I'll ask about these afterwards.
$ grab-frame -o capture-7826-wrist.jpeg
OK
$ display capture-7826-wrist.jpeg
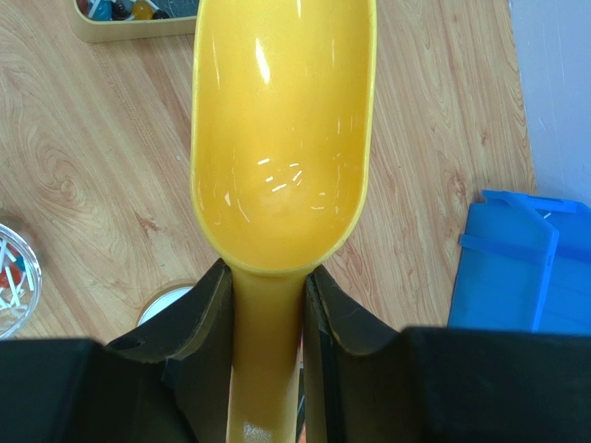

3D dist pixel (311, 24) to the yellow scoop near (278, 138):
3 cm.
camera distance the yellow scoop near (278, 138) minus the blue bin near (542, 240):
-31 cm.
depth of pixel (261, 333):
13 cm.
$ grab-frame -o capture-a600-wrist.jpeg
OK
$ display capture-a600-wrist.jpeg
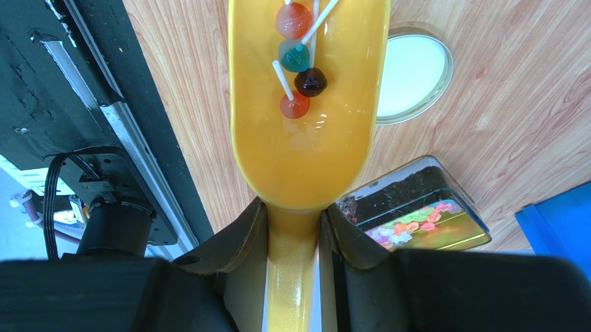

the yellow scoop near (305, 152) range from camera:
13 cm.
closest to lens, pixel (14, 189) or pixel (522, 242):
Pixel (14, 189).
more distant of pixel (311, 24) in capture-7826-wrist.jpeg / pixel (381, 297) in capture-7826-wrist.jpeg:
Pixel (381, 297) in capture-7826-wrist.jpeg.
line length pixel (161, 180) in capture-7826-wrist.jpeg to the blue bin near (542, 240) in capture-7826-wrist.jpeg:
39 cm.
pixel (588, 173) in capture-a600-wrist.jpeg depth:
38 cm.
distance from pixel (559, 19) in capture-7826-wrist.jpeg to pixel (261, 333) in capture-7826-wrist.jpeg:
53 cm.
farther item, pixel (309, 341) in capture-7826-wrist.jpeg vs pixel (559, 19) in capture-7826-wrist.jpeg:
Pixel (559, 19) in capture-7826-wrist.jpeg.
